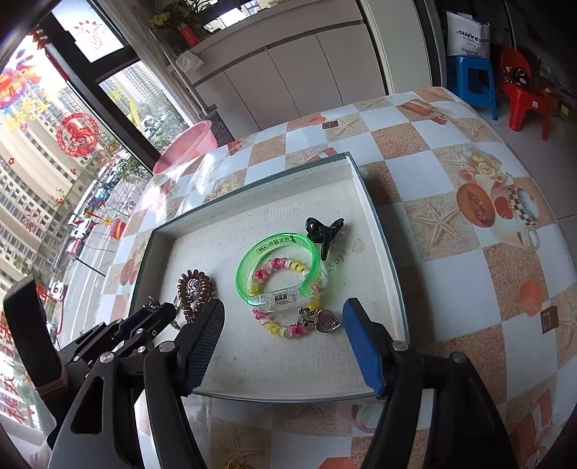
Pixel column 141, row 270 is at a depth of 26.0cm.
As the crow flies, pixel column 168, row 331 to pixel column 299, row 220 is 19.5cm.
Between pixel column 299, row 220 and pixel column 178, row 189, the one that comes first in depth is pixel column 299, row 220.
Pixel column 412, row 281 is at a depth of 15.1cm.
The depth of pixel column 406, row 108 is 25.4cm.
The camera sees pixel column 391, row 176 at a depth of 20.8cm.
